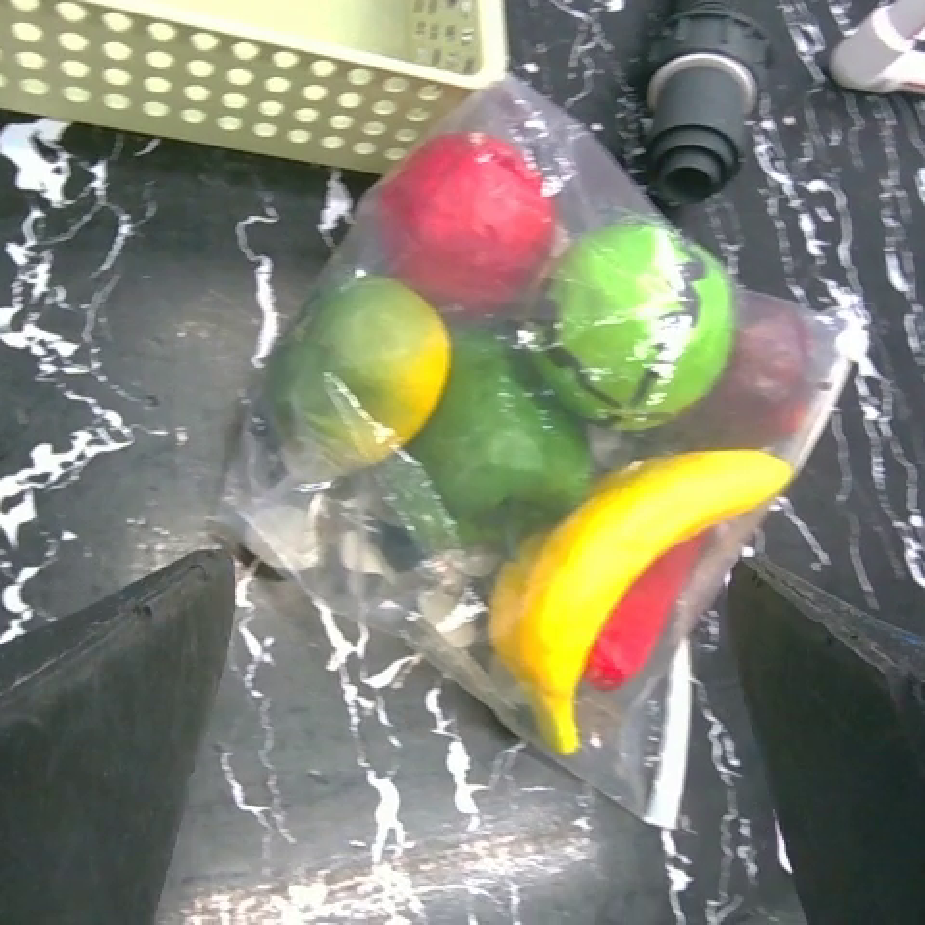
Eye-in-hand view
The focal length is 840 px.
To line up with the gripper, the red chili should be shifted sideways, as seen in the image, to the left.
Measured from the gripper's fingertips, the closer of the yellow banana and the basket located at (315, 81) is the yellow banana.
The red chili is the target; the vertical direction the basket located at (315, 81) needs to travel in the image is down.
